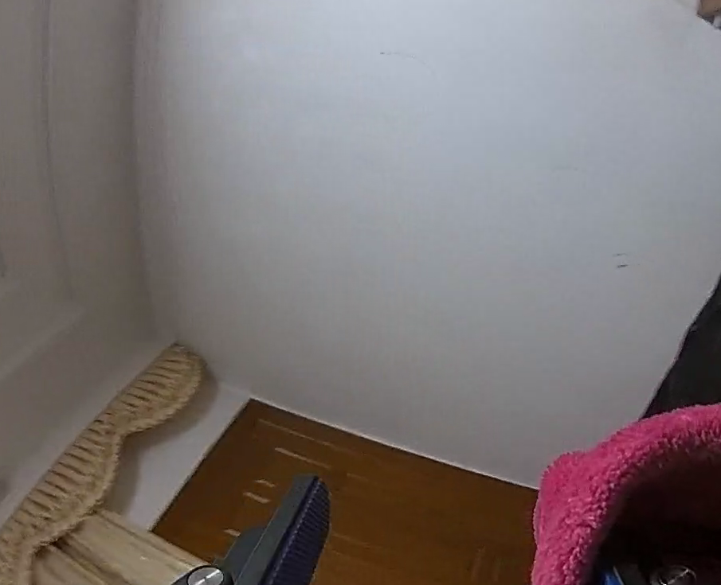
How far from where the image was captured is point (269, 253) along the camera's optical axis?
210.5cm

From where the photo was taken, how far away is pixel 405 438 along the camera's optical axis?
2.29m

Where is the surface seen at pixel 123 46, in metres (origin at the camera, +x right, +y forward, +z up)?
(-1.098, 1.832, 1.114)

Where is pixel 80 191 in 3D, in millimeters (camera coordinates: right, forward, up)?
(-1291, 1956, 486)

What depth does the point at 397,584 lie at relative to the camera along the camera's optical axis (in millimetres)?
1727

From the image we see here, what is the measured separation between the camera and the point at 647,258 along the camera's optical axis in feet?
4.78

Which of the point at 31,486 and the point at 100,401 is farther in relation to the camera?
the point at 100,401

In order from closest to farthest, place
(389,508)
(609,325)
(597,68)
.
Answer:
(597,68) < (609,325) < (389,508)

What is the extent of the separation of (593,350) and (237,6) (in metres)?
1.91

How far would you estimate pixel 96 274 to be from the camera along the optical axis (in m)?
2.19

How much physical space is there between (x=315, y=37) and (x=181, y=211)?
1029 mm

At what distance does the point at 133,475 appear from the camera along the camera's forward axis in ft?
7.03

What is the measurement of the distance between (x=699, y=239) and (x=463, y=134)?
86.9 cm

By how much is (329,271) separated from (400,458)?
981 mm

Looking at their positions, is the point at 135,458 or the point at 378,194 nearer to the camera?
the point at 378,194

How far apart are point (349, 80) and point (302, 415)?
1.67 m

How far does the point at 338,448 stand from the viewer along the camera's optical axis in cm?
234.0

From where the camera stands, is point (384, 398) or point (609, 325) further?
point (384, 398)

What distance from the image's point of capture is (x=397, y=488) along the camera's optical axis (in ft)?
7.04

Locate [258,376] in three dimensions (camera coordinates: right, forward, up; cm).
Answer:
(-53.9, 251.0, -42.7)

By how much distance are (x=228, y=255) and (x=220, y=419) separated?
880 millimetres

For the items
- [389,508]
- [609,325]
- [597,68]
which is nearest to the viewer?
[597,68]

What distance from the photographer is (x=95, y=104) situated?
1.84m
